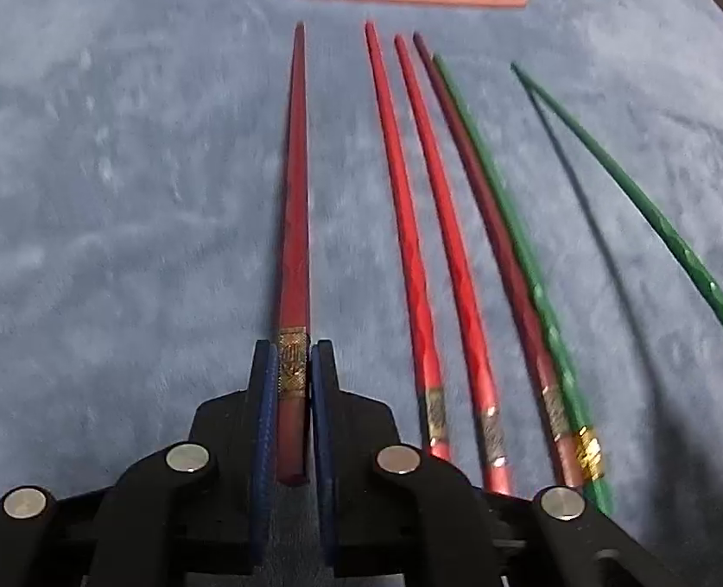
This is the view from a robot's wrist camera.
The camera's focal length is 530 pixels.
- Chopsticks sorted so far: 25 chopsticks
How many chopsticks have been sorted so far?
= 25 chopsticks have been sorted so far.
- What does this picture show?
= A black gripper is positioned around a dark red chopstick, with red, dark red and green chopsticks lying to its right on a blue-grey cloth.
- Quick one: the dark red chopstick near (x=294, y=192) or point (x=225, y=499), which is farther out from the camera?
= dark red chopstick near (x=294, y=192)
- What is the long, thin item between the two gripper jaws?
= A dark red chopstick
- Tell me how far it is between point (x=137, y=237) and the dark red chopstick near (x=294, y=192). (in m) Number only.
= 0.063
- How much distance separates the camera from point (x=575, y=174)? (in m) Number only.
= 0.249
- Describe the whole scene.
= Several chopsticks in bright red, dark red and green are on or above a soft blue-grey surface, some with decorative metallic-looking bands. A black gripper with blue-lined jaws reaches in from the bottom, with its jaws on either side of a dark red chopstick. Part of an orange-pink object shows at the top edge.
